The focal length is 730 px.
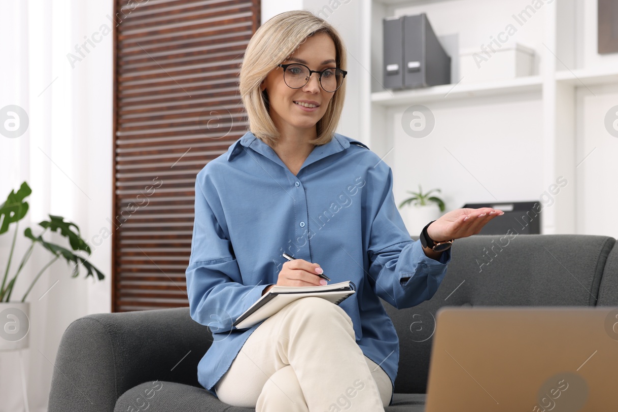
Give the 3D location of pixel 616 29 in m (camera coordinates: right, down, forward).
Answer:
(1.20, -0.69, 2.87)

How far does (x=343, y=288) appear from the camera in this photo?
1.40 m

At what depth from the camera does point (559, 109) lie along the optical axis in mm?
2892

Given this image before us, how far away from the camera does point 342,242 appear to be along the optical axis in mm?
1685

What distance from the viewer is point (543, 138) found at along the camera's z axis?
2.97 metres

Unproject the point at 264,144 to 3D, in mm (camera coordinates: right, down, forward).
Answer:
(-110, -151, 1799)

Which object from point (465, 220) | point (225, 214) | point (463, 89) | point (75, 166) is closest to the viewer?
point (465, 220)

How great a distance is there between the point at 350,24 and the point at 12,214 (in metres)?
1.70

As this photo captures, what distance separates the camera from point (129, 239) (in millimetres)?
3613

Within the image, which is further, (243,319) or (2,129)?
(2,129)

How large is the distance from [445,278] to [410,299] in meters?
0.36

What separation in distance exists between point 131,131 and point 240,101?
2.24ft

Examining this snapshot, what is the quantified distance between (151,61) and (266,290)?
2.37m

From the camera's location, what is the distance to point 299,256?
1689 millimetres

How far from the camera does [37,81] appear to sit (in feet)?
12.1

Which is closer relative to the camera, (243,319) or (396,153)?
(243,319)

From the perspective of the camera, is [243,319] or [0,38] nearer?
[243,319]

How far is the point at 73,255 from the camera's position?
10.8 feet

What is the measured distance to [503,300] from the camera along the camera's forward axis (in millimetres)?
1851

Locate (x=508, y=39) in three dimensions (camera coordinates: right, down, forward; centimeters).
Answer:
(86, -72, 317)

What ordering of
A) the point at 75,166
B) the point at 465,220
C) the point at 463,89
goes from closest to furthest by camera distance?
the point at 465,220 < the point at 463,89 < the point at 75,166

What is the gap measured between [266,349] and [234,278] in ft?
1.07

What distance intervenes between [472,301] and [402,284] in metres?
0.40
